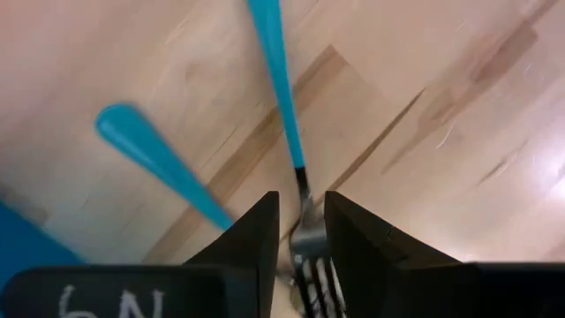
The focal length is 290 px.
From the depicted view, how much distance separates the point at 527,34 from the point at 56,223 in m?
0.220

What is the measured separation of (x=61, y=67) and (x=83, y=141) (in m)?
0.029

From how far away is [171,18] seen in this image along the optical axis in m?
0.109

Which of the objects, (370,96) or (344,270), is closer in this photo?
(344,270)

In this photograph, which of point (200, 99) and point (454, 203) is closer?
point (200, 99)

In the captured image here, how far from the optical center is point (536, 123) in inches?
5.32

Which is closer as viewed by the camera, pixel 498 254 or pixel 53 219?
pixel 53 219

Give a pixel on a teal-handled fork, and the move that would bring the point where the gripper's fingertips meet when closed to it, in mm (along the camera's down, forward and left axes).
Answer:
[278,79], offset (-50, 7, 12)

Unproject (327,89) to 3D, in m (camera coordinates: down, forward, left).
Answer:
(-0.029, 0.121, -0.019)

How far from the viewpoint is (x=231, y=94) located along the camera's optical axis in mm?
118

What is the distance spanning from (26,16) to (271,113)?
0.314ft

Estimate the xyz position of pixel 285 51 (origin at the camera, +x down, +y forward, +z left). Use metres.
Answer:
(-0.043, 0.116, -0.002)

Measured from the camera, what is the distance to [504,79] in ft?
0.420

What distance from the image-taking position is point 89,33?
4.21 inches

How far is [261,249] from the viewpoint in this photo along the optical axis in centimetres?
6.3

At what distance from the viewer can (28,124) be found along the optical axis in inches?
4.44

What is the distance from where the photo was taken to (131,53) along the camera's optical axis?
110 mm

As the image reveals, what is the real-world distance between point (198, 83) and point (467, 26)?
0.378 ft
